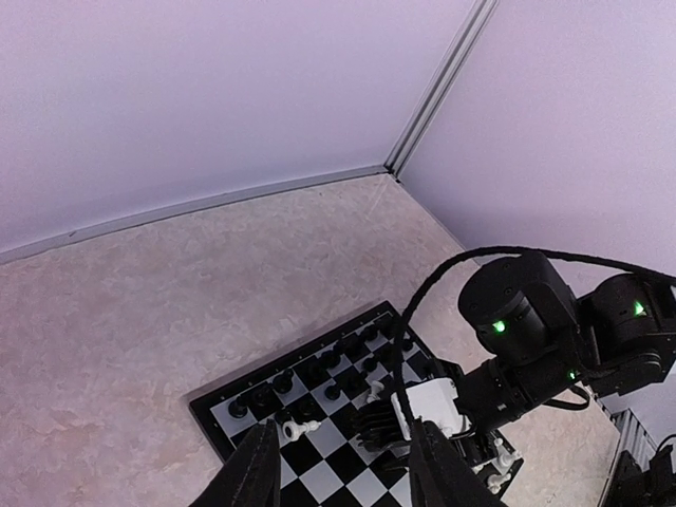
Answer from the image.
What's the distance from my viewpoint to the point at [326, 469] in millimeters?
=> 306
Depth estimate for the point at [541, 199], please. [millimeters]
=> 611
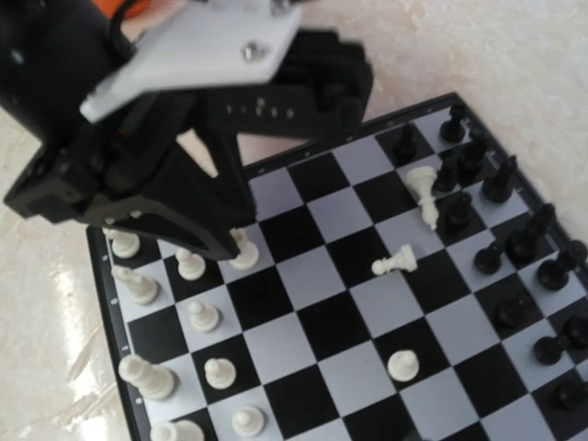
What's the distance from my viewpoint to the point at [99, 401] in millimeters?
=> 259
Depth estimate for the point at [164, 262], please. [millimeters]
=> 283
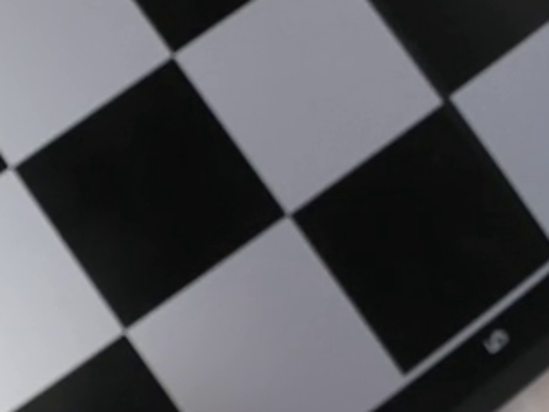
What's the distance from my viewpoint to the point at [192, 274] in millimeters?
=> 141
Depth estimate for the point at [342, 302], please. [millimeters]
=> 144
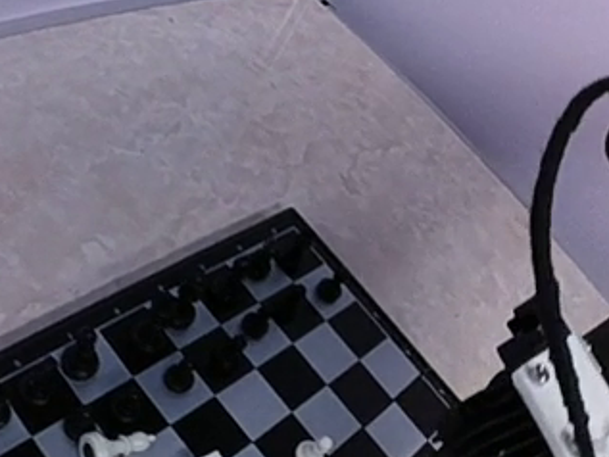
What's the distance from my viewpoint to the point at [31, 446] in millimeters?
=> 288
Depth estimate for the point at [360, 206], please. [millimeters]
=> 522
